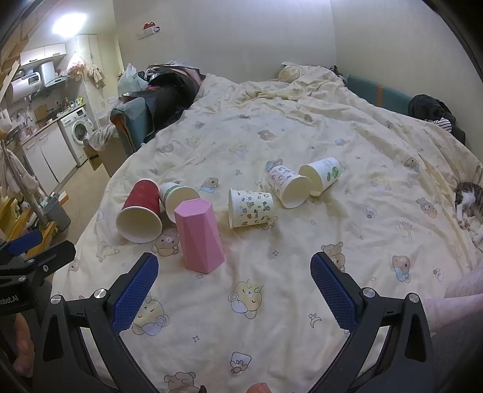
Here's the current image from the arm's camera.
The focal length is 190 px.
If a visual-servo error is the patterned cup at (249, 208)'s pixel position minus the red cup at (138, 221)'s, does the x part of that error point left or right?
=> right
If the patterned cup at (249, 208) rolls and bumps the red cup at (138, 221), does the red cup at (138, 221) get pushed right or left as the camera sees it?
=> left
